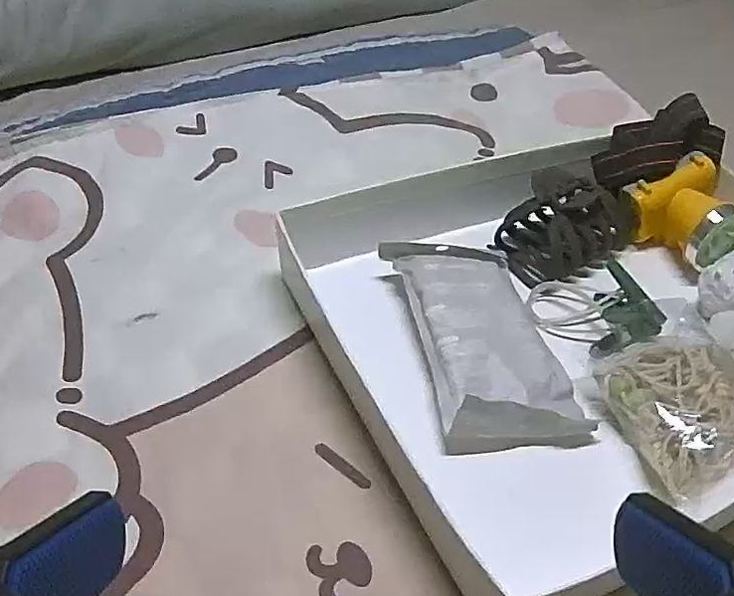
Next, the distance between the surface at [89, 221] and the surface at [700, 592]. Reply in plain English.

roughly 45.9 cm

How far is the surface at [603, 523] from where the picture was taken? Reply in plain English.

32.9 cm from the camera.

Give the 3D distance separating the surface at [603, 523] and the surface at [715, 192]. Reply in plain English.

Roughly 28.2 cm in a straight line.

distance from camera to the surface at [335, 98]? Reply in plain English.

Close to 58.6 cm.

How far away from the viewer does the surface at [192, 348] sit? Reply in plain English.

About 41.1 cm.

